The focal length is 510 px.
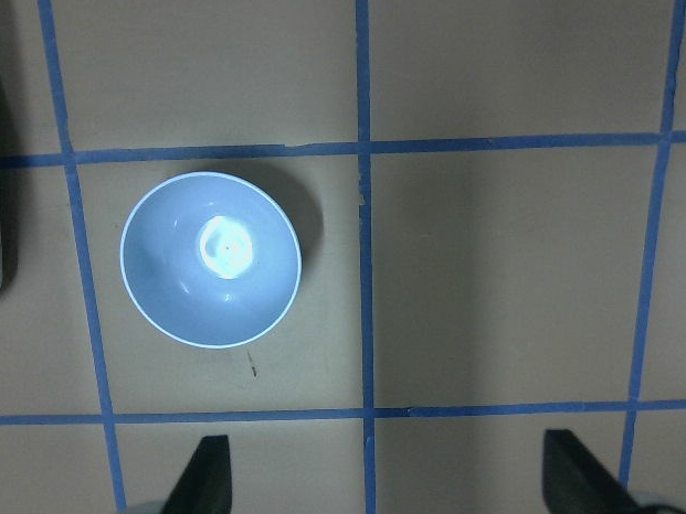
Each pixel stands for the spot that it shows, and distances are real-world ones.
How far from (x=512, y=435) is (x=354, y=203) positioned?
25.9cm

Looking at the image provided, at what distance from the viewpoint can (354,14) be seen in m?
0.388

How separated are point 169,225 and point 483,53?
27.8cm

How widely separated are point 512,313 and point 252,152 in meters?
0.258

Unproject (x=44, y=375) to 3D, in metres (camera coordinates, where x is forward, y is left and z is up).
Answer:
(0.461, 0.269, -0.107)

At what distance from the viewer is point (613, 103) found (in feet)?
1.315

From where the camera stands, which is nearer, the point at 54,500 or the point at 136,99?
the point at 136,99

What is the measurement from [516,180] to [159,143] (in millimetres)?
290

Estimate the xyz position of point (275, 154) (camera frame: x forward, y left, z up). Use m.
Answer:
(0.415, 0.055, 0.083)

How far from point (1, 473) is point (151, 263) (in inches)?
11.03

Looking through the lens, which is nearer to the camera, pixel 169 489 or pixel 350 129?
pixel 350 129

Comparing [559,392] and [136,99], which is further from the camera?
[559,392]

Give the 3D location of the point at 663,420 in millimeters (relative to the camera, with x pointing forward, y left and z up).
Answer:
(466, -293, -150)

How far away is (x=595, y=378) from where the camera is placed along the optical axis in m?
0.456

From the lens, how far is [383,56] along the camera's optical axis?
395mm

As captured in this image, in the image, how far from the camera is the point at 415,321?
44.6 centimetres

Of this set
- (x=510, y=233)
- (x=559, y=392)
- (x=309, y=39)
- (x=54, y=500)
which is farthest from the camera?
(x=54, y=500)

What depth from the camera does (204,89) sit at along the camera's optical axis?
0.403 meters

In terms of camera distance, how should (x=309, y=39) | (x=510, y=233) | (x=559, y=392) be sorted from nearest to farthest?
(x=309, y=39)
(x=510, y=233)
(x=559, y=392)

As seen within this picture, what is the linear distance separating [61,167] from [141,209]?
0.101m

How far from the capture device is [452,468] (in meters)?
0.479

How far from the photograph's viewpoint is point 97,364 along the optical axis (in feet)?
1.505

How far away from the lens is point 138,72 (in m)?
0.400
